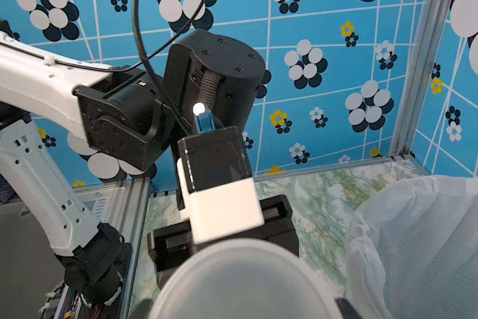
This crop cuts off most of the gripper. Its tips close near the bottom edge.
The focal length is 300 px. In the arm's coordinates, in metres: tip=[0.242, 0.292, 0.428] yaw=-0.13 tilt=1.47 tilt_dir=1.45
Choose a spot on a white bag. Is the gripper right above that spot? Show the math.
White bag: at (477, 274)
Where the gripper would land: (236, 316)
Offset right in the picture ~ 0.291 m
Offset up in the picture ~ 0.184 m
Picture right, in the arm's axes = (cos(yaw), sin(yaw)) = (cos(-0.13), sin(-0.13)) = (0.992, -0.130)
Picture up, in the arm's axes = (-sin(yaw), cos(yaw)) = (0.130, 0.992)
Move = offset right * picture right + offset up * picture up = 0.291 * (0.992, -0.130) + 0.184 * (0.130, 0.992) = (0.313, 0.145) m
New position = tip + move = (0.242, 0.292) + (0.313, 0.145) = (0.555, 0.437) m
Distance to move = sqrt(0.313**2 + 0.145**2) = 0.345 m
Lined up (within 0.02 m)? 0.345 >= 0.02, so no
